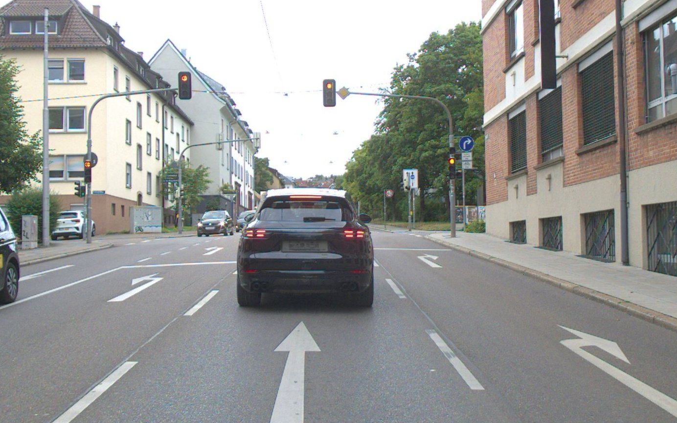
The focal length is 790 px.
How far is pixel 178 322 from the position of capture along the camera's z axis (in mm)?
10052

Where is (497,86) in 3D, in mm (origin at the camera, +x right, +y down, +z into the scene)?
(6025, -4489, 29757)

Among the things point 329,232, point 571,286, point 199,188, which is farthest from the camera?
point 199,188

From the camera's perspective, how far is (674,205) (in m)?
15.3

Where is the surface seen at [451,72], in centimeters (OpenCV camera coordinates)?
(831, -977, 5808)

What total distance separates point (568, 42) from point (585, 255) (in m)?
5.56

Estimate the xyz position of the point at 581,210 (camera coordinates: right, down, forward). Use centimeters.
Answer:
(627, -3, 2030)

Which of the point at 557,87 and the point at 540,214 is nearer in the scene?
the point at 557,87

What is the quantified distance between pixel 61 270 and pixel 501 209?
16.1 meters

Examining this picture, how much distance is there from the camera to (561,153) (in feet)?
73.9

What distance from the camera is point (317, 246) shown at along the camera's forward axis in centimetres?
1058

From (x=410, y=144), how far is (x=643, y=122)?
39.8 m

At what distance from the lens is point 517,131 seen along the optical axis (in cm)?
2739

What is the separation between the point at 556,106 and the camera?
74.5ft

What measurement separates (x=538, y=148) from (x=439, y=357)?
17.6 meters

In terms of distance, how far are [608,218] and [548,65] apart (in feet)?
15.2

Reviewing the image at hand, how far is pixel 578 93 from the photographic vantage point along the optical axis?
20446 mm

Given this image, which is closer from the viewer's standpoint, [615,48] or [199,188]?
[615,48]

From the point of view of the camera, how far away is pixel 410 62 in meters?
59.5

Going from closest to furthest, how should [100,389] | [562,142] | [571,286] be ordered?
[100,389]
[571,286]
[562,142]

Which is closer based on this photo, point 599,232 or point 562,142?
point 599,232

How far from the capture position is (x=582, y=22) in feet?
66.0

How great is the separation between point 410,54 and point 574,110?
128 ft
